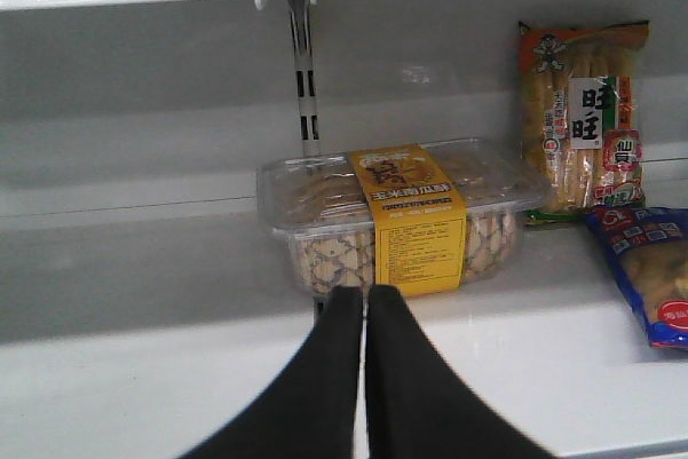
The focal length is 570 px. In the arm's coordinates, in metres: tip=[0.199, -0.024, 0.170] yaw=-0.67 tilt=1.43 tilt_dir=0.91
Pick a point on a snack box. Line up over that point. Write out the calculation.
Snack box: at (401, 215)
Spot straight below the gripper: below the picture
Error right in the picture ≈ 0.022 m
Error up in the picture ≈ 0.276 m
Picture right, in the arm's axes = (cos(yaw), sin(yaw)) = (cos(-0.67), sin(-0.67)) = (0.784, -0.621)
Picture up, in the arm's axes = (-sin(yaw), cos(yaw)) = (0.621, 0.784)
Move = error right × picture right + error up × picture up = 0.022 × (0.784, -0.621) + 0.276 × (0.621, 0.784) = (0.189, 0.203) m
New position = tip + move = (0.199, -0.024) + (0.189, 0.203) = (0.388, 0.179) m
Length of the move = √(0.189² + 0.203²) = 0.277 m
Lined up before the move (within 0.02 m)? 0.277 ≥ 0.02, so no
